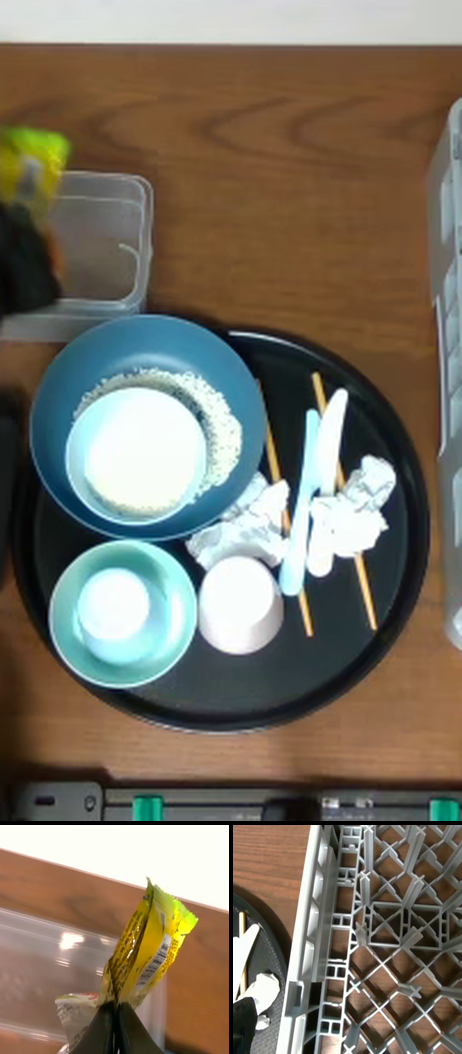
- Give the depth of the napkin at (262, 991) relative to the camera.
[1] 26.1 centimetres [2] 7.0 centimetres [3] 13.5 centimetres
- 1
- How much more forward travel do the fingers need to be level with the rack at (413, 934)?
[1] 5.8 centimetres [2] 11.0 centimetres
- 2
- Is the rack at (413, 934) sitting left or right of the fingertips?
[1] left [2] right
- 2
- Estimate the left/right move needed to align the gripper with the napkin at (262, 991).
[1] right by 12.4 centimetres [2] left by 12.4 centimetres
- 2
